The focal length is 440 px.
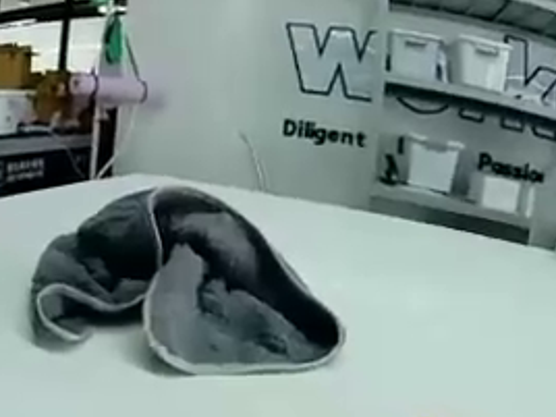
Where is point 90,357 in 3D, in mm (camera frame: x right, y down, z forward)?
(-139, 116, 298)

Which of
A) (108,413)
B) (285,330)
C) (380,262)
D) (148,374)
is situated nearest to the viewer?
(108,413)

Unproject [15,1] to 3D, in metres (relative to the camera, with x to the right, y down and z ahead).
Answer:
(-2.549, -2.198, 3.542)

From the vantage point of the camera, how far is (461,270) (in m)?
0.711

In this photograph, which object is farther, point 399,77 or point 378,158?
point 378,158

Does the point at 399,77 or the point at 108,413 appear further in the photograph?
the point at 399,77

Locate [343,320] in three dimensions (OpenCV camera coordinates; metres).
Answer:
(0.073, 0.117, 0.455)

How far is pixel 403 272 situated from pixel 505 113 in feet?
7.676

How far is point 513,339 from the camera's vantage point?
45.6cm

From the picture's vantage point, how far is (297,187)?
283.8 centimetres

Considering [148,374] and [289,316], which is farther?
[289,316]

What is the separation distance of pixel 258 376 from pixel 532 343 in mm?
350

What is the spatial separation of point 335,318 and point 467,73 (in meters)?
1.908

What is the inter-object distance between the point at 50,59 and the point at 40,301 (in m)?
4.035

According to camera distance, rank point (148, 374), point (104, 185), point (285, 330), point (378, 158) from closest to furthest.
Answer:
point (148, 374)
point (285, 330)
point (104, 185)
point (378, 158)

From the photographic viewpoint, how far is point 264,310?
15.25 inches

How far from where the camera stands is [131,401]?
0.857 feet

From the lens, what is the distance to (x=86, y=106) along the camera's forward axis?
8.581 feet

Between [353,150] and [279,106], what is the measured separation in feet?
1.792

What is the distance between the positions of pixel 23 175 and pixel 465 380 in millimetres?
2388

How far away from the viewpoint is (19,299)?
36.1 centimetres

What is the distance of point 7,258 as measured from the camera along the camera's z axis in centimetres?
45.0

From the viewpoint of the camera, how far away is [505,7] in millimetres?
2068
